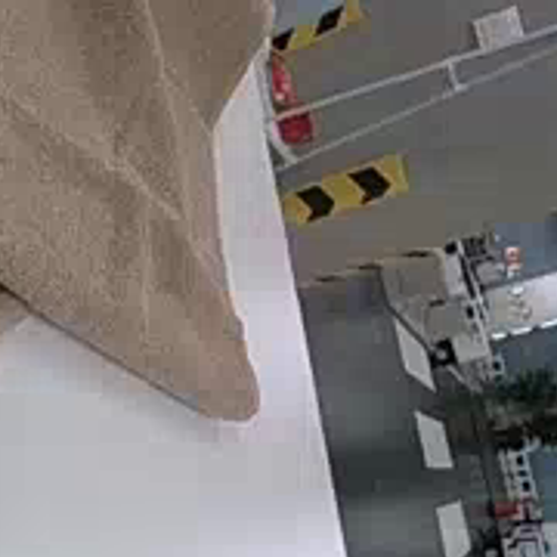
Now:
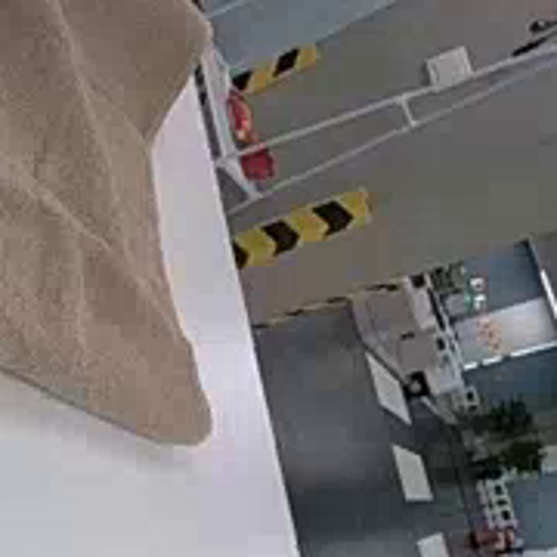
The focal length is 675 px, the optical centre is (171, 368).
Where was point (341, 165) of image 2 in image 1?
[382, 130]
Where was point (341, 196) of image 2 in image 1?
[379, 162]
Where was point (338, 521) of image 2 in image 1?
[358, 488]
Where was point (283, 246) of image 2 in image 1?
[318, 212]
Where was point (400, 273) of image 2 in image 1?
[434, 243]
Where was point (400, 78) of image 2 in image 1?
[447, 40]
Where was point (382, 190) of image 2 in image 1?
[421, 157]
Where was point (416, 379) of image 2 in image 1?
[442, 346]
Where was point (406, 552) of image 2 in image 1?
[425, 520]
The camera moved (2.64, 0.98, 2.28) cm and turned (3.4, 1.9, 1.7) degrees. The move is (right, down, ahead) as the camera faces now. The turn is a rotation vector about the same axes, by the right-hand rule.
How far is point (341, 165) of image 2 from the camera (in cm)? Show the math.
Same point in image 1: (382, 130)
Lens distortion: small
Corrected for the turn = (382, 130) rotated by (-3.4, -1.9, -1.7) degrees = (348, 171)
Disparity in x = 348 − 341 = 7 px, too small to triangulate
Depth ≈ 226.1 cm
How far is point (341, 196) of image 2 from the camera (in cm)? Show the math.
Same point in image 1: (379, 162)
Lens distortion: small
Corrected for the turn = (379, 162) rotated by (-3.4, -1.9, -1.7) degrees = (346, 201)
Disparity in x = 346 − 341 = 5 px, too small to triangulate
Depth ≈ 224.5 cm
